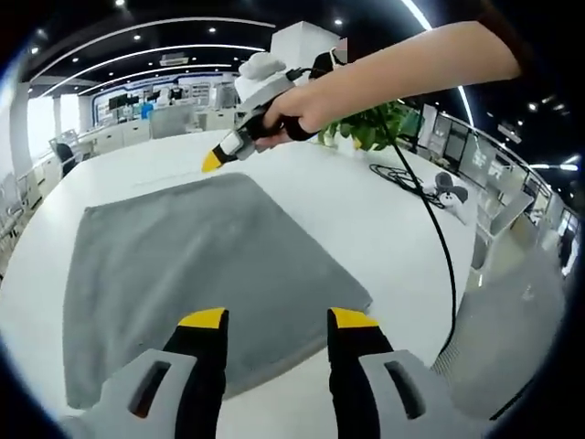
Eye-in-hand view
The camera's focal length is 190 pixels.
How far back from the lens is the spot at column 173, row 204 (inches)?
The spot at column 173, row 204 sits about 11.8 inches away.
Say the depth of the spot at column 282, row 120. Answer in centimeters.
Looks like 22.9 centimeters.
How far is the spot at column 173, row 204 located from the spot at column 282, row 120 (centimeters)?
Straight line: 23.1 centimeters.
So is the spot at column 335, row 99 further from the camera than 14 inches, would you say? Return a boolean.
False
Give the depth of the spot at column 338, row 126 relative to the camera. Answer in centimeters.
63.7 centimeters or so.
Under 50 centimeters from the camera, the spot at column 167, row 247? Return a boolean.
True
